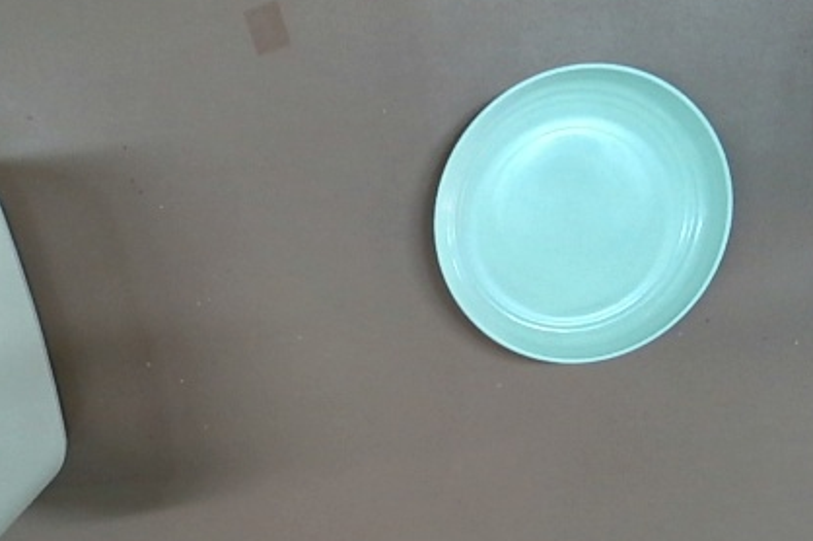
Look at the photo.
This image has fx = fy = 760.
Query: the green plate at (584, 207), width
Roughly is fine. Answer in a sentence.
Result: The span of the green plate at (584, 207) from edge to edge is 20 cm.
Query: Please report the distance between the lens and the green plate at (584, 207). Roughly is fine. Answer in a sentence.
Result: The camera is separated from the green plate at (584, 207) by 52 cm.
